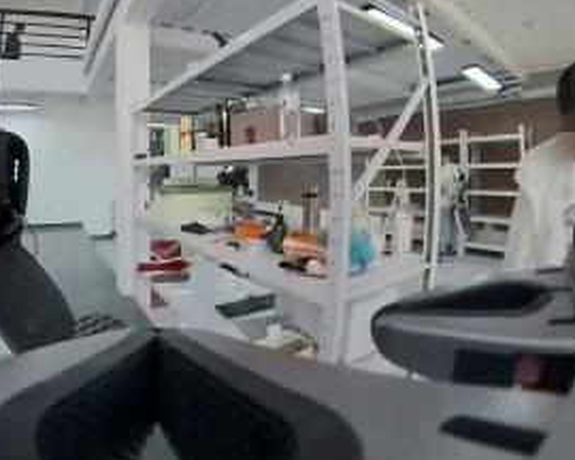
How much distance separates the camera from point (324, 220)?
I'd estimate 155.7 cm.
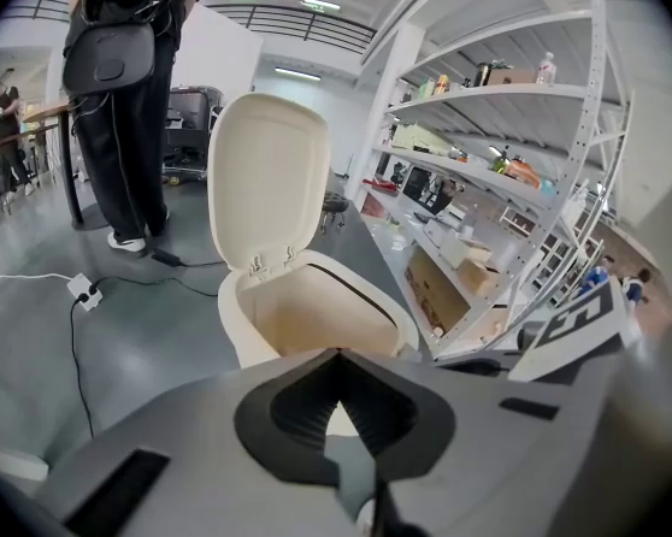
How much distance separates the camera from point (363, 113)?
I'd estimate 388.3 cm.
